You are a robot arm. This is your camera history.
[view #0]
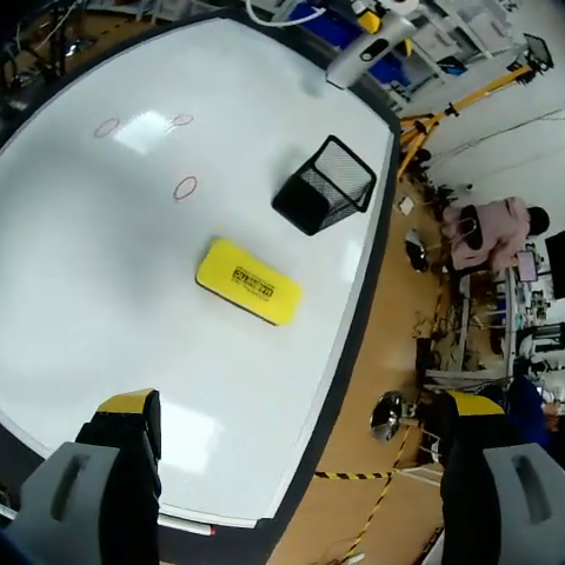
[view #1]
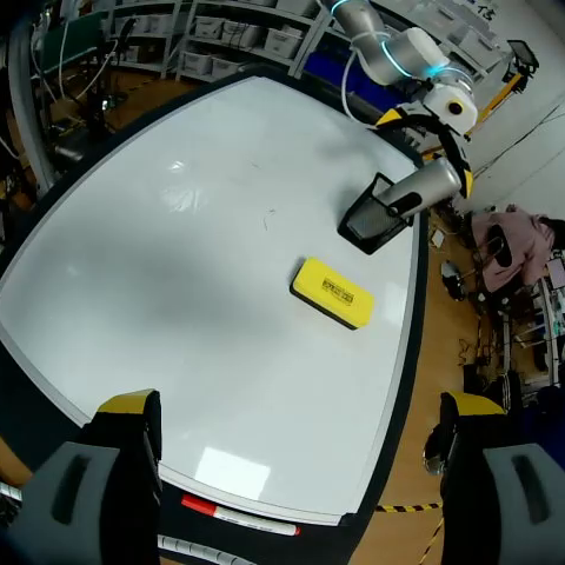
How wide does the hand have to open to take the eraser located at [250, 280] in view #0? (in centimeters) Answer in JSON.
{"answer_cm": 5.4}
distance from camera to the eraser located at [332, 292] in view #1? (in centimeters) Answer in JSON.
{"answer_cm": 31.2}
